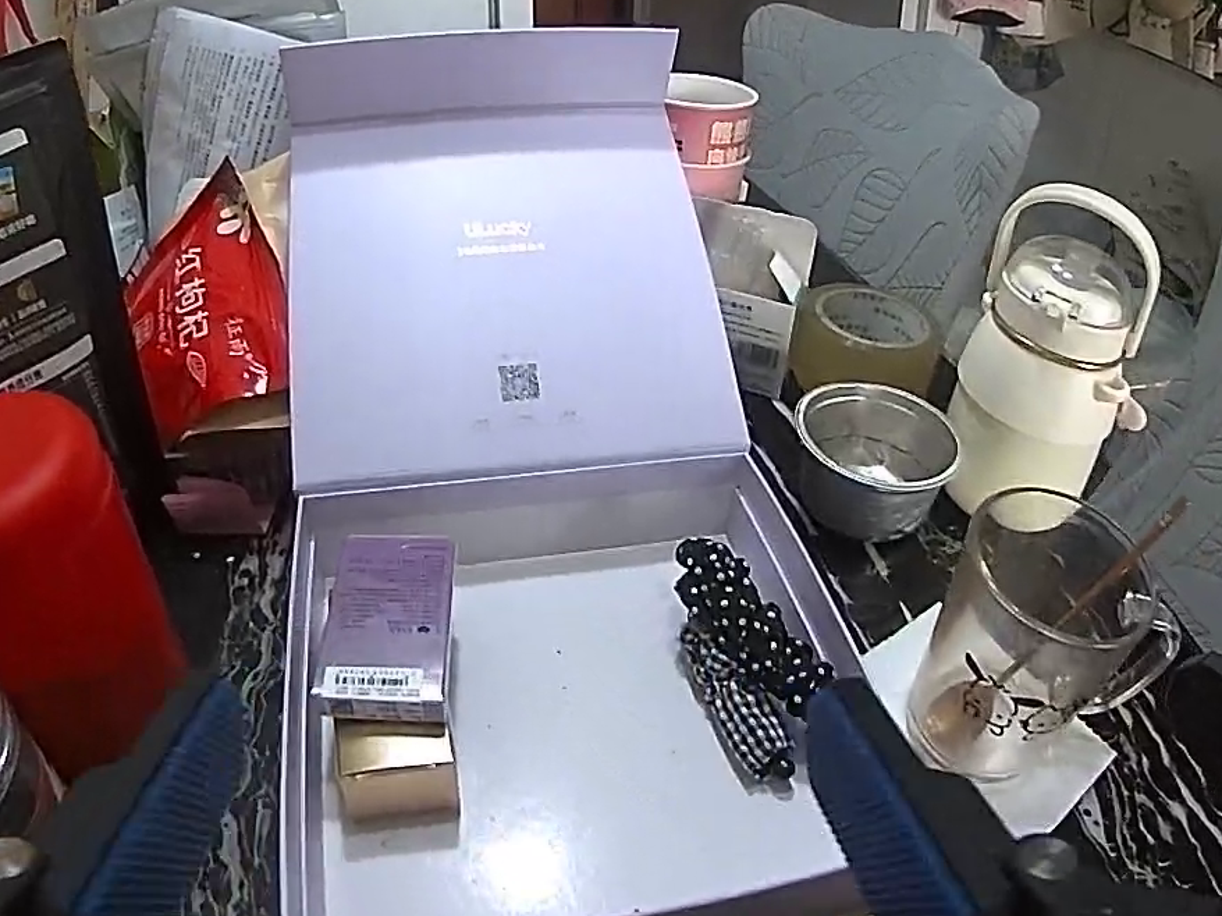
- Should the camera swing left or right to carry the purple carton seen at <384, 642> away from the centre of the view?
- right
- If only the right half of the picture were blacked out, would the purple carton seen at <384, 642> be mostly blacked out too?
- no
